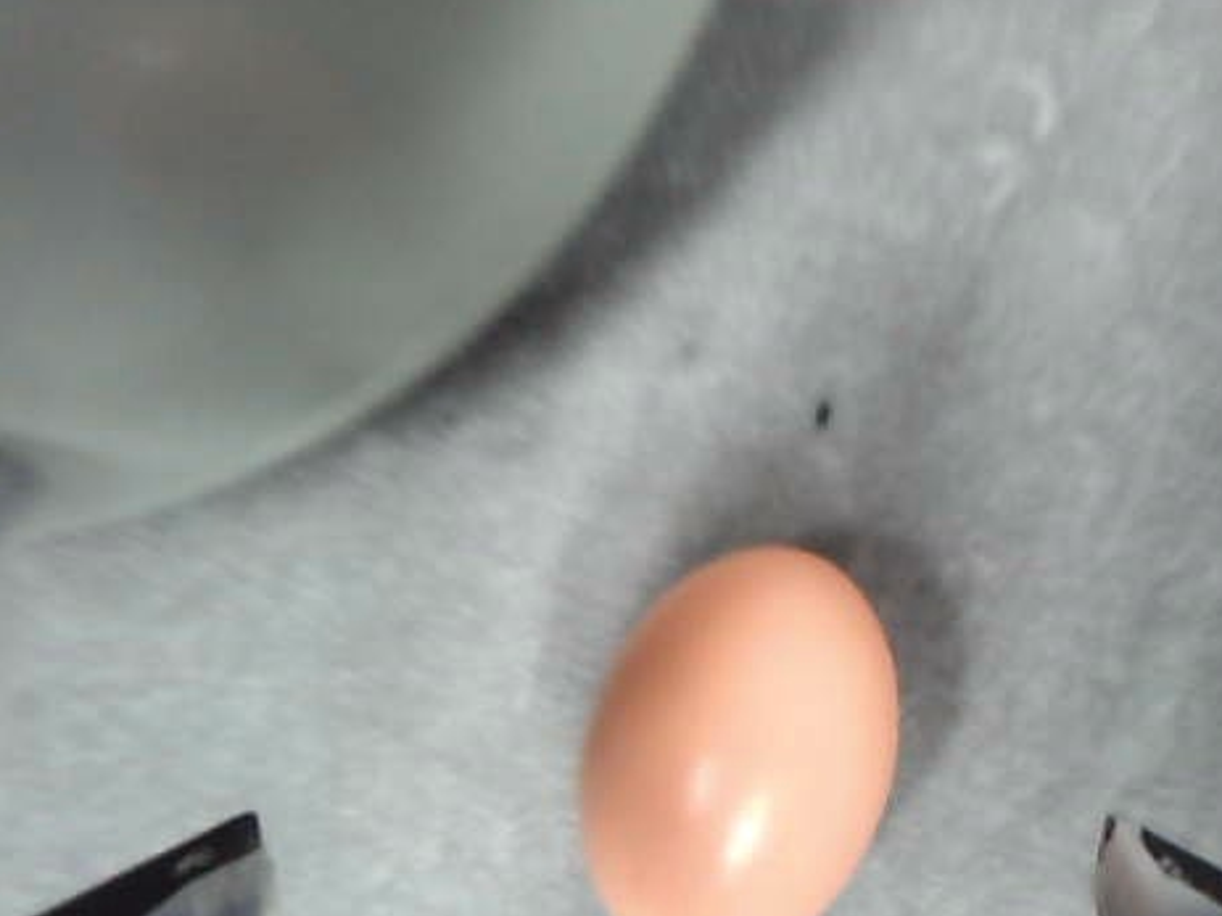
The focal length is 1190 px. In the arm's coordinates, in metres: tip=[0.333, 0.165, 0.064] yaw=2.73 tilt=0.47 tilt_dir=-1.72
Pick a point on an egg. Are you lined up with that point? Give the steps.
Egg: at (745, 748)
Where the gripper would land: (711, 826)
Error right in the image ≈ 0.004 m
Error up in the image ≈ 0.011 m
Image right, in the arm's axes = (cos(yaw), sin(yaw)) = (cos(2.73), sin(2.73)) = (-0.916, 0.400)
Image up, in the arm's axes = (-sin(yaw), cos(yaw)) = (-0.400, -0.916)
Move = error right · image right + error up · image up = 0.004 · (-0.916, 0.400) + 0.011 · (-0.400, -0.916) = (-0.008, -0.008) m
New position = tip + move = (0.333, 0.165) + (-0.008, -0.008) = (0.325, 0.157) m
Length of the move = √((-0.008)² + (-0.008)²) = 0.011 m
Lined up (within 0.02 m)? 0.011 < 0.02, so yes
